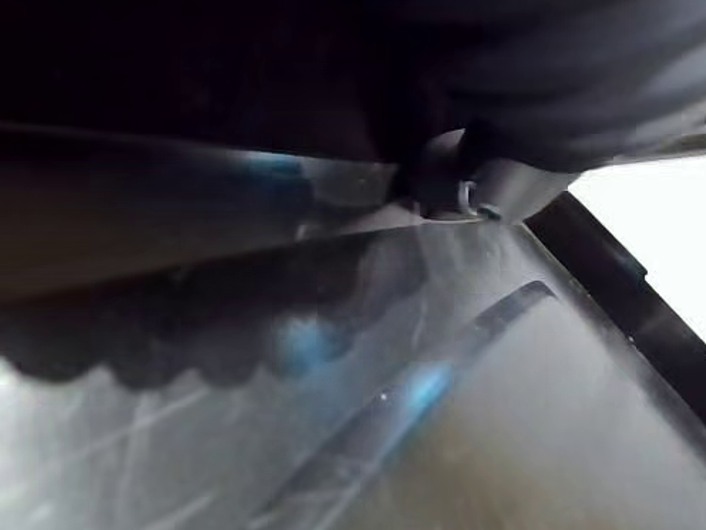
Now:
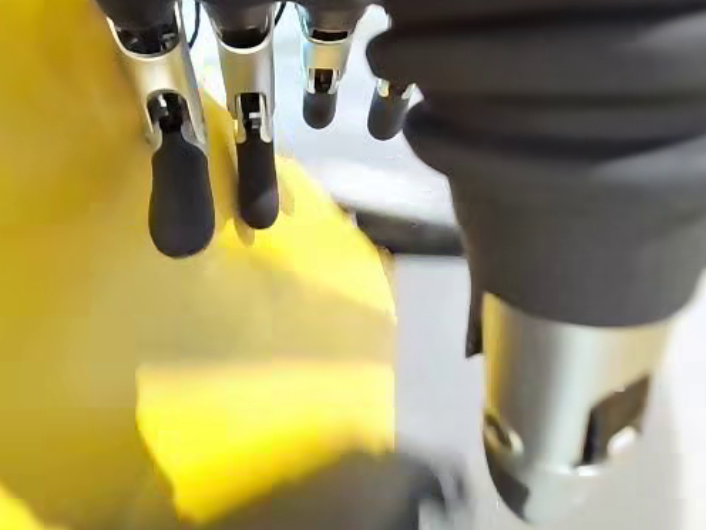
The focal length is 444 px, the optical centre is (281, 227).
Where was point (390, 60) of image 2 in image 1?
on the gripper
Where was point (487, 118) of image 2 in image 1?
on the gripper
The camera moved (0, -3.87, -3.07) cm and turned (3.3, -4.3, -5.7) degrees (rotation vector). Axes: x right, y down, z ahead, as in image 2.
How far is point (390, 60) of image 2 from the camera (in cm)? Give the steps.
In image 1: it moves with the camera, so can't triangulate
Estimated depth ~ 6.0 cm
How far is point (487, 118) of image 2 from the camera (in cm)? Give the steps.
In image 1: it moves with the camera, so can't triangulate
Estimated depth ~ 5.5 cm
